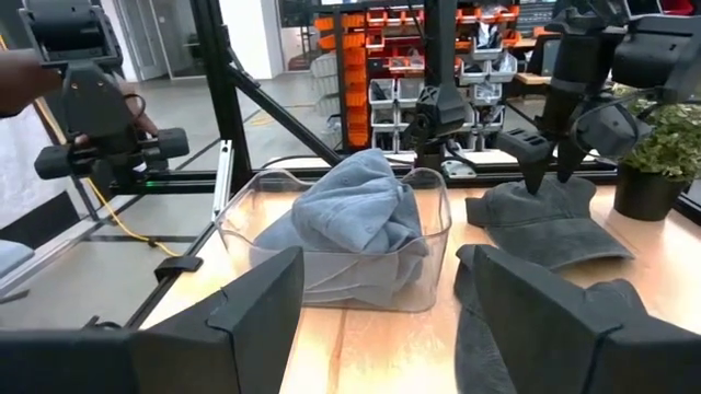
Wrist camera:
### What direction should the gripper shift laterally to get farther from the cloth located at (352, 220)?
1) right 2) left
1

### If the robot picked up the hat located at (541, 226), which horizontal direction would it need to carry it to reach the cloth located at (352, 220)?
1) left 2) right
1

### Which way must the cloth located at (352, 220) move to reach the brim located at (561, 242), left or right?
1) left 2) right
2

### Would the fingertips end up beyond the brim if the gripper moved forward exactly 13 cm?
1) Yes 2) No
2

